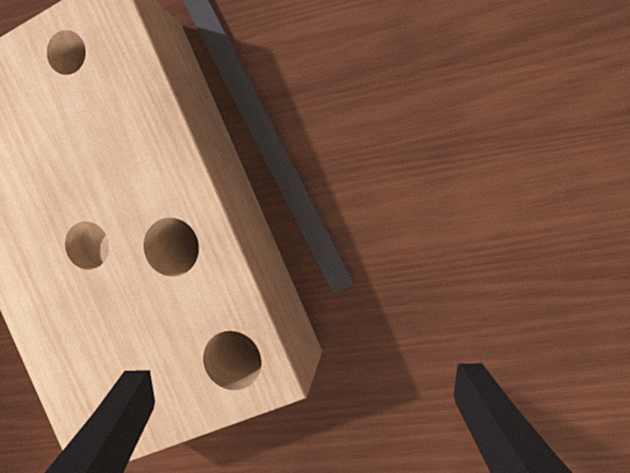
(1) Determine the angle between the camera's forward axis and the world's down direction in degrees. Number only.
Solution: 9
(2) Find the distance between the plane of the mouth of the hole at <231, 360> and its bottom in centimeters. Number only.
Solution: 3.7
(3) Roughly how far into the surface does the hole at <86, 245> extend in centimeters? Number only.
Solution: 0.8
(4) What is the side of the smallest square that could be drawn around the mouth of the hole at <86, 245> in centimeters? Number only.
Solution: 1.7
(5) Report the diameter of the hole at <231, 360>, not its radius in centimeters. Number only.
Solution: 2.1
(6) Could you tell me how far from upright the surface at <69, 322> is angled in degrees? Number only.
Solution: 90
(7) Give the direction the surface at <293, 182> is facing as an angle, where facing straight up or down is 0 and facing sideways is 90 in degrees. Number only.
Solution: 0
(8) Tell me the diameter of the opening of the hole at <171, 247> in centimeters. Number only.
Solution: 2.0
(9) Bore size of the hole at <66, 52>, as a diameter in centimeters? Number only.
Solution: 1.5
